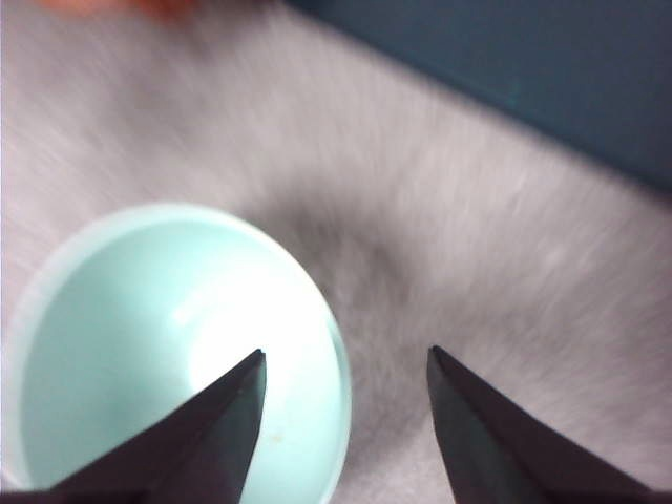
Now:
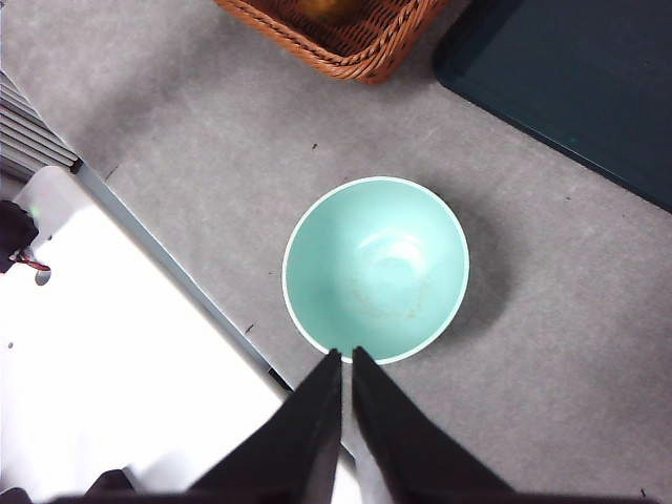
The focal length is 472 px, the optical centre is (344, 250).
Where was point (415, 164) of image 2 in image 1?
[258, 157]
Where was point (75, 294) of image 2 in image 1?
out of view
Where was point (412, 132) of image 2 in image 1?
[247, 101]
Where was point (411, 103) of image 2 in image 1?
[240, 48]
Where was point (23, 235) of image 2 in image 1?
out of view
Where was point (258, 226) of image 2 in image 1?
[13, 288]
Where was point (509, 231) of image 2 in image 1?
[424, 267]
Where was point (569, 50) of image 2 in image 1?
out of view
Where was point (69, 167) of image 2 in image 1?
out of view
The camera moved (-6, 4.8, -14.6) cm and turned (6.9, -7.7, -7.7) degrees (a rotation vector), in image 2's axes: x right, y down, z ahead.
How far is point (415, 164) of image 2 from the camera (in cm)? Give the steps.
In image 1: (258, 157)
Lens distortion: small
Corrected for the turn = (258, 157) rotated by (-6.9, 7.7, 7.7) degrees = (332, 210)
Disparity in x = 332 - 415 = -83 px
Pixels from centre = 332 - 344 = -12 px
Depth = (focal length * move right - pixels from centre * move ahead) / disparity = (472 * (-6) - (-12) * (-14.6)) / (-83) = (-2832 - 175.2) / (-83) = -3007.2 / (-83) = 36.2 cm
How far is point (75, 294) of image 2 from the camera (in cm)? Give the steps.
In image 1: out of view, so can't triangulate
Depth: about 43.5 cm
